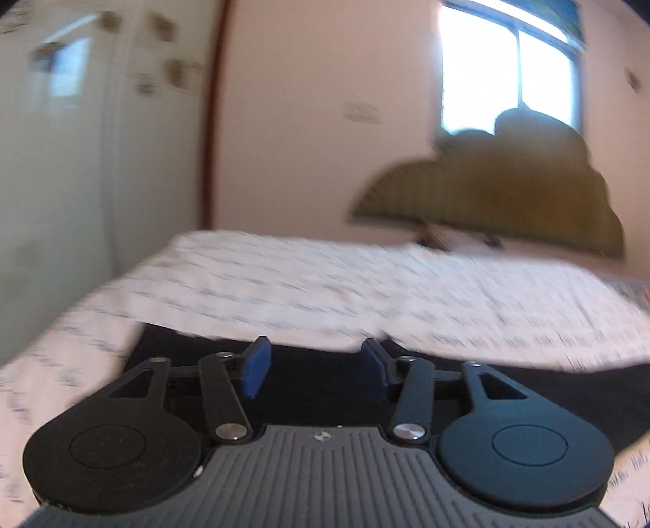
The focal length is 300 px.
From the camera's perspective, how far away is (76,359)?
9.74 inches

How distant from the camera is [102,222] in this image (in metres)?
0.722

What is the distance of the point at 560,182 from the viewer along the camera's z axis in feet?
4.310

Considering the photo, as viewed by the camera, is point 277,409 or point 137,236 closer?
point 277,409

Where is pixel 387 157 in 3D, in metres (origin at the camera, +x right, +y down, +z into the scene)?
(0.335, -0.580, 1.418)

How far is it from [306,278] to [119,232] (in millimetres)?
693

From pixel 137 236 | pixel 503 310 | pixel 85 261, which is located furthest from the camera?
pixel 137 236

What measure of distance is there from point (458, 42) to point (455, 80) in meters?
0.256

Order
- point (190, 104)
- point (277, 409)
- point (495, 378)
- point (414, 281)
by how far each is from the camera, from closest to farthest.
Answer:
point (495, 378) < point (277, 409) < point (414, 281) < point (190, 104)

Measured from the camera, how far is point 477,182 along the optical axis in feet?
4.520

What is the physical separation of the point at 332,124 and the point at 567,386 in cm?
144.7

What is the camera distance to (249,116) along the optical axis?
139.9 cm

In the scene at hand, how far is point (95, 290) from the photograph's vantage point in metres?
0.712

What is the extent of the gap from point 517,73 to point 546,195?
2.471ft

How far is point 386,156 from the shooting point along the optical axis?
1.418 metres

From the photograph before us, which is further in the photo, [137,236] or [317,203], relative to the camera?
[317,203]

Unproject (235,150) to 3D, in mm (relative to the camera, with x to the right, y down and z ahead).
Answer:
(-448, -644, 1462)

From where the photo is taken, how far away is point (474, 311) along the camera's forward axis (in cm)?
47.7

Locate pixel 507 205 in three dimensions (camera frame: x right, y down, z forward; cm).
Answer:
(101.2, -37.1, 140.0)

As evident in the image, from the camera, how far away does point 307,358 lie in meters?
0.315

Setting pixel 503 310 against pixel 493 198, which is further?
pixel 493 198

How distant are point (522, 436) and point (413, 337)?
0.358m

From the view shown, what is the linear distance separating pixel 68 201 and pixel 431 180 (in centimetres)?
148.9
